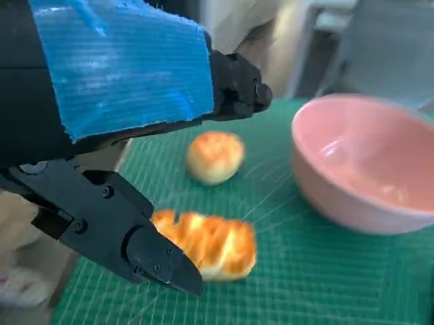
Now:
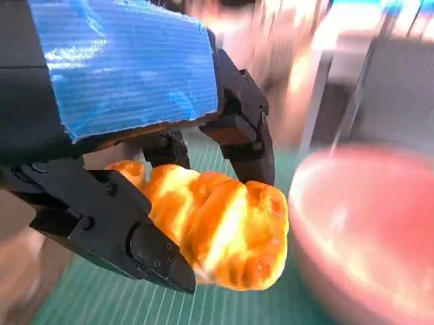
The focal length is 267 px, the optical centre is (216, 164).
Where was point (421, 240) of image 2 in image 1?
[390, 162]
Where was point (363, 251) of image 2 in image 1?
[345, 173]
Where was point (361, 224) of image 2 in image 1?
[345, 152]
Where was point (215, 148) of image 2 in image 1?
hidden
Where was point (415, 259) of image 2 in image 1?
[384, 177]
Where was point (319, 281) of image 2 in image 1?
[315, 186]
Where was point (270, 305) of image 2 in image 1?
[274, 212]
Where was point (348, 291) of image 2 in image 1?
[339, 187]
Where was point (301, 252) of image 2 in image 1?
[303, 166]
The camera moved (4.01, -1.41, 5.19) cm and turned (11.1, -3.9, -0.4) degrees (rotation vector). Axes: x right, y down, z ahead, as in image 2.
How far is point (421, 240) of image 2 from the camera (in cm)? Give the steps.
Same point in image 1: (390, 162)
Lens distortion: small
With the camera's turn undone = (390, 162) rotated by (-11.1, 3.9, 0.4) degrees = (421, 217)
Parallax in y = 217 - 240 = -23 px
Pixels from centre = 217 - 164 = 53 px
Depth = (focal length * move down - pixels from centre * move ahead) / parallax = (267 * (-1.41) - 53 * 5.19) / (-23) = (-376.47 - 275.07) / (-23) = -651.54 / (-23) = 28.3 cm
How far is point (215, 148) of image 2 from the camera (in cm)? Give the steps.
Same point in image 1: hidden, so can't triangulate
Depth: about 48.8 cm
